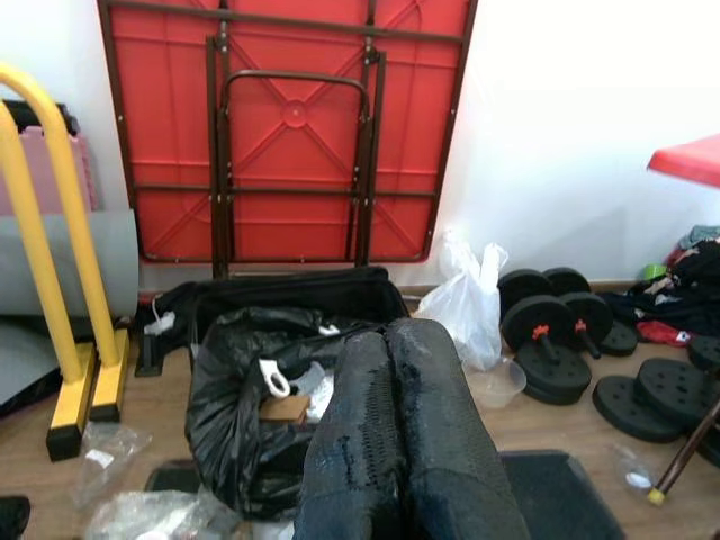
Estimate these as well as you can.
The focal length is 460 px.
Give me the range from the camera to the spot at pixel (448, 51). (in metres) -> The spot at pixel (448, 51) sits about 1.151 m away.
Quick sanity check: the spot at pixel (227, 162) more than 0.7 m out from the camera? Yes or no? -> Yes.
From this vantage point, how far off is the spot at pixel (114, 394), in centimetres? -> I'd estimate 101.5 cm.
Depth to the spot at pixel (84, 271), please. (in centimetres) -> About 96.4 cm.
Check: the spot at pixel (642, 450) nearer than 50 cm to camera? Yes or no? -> No.
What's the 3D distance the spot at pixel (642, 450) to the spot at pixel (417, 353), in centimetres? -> About 127.6 cm apart.
